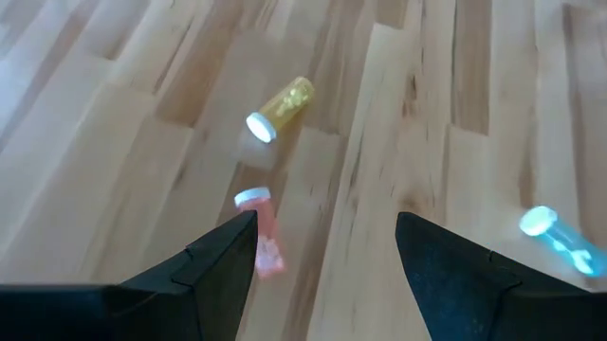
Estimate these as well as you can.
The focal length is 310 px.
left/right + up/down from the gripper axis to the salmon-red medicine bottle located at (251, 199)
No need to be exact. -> left: 0.05 m; down: 0.05 m
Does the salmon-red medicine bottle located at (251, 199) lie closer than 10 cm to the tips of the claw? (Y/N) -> N
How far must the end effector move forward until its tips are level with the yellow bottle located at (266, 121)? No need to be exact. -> around 0.15 m
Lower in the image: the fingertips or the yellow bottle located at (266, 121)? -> the fingertips
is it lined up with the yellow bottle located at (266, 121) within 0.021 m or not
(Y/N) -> N
